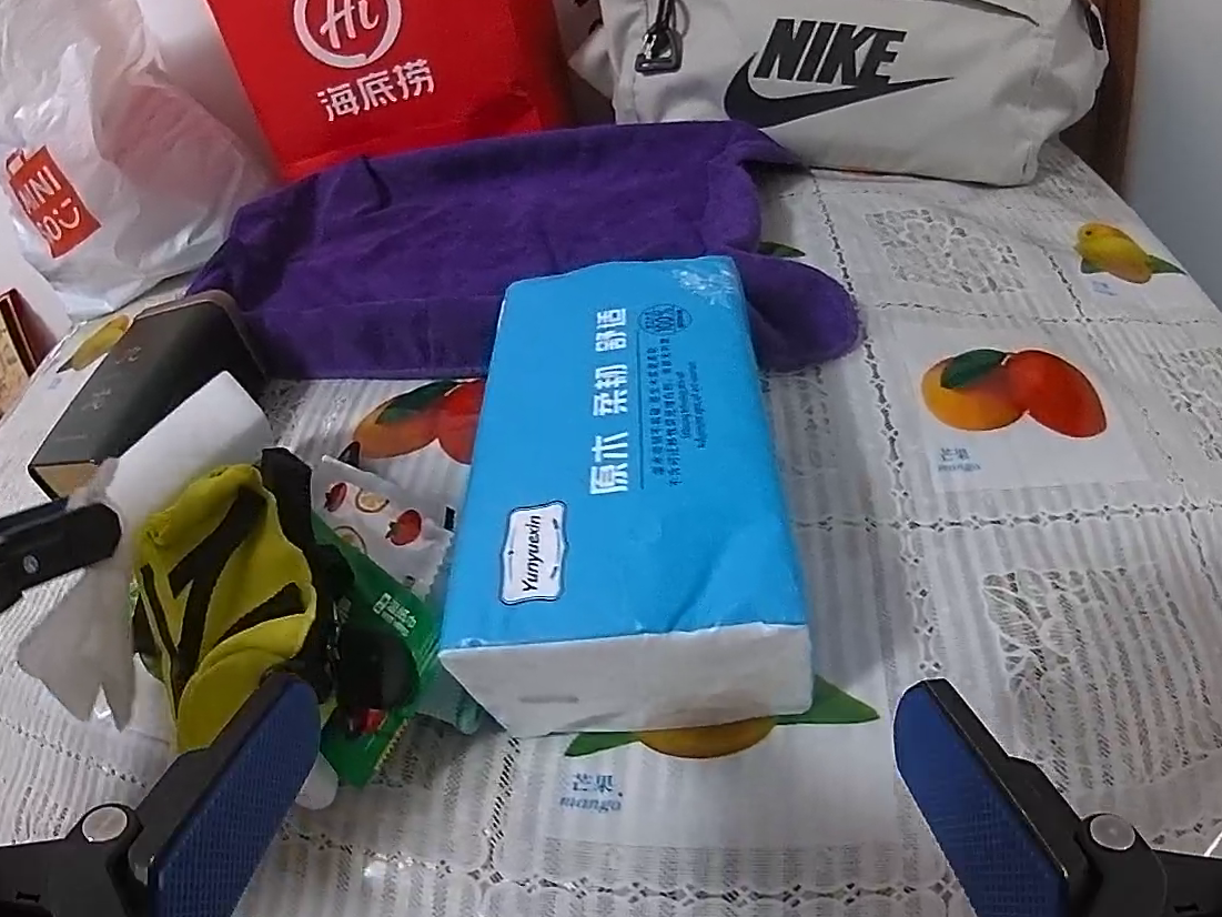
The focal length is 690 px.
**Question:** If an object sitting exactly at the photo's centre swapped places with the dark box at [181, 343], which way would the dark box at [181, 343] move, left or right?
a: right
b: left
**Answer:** a

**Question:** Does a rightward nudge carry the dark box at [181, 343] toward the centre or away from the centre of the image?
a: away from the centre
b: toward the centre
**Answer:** b

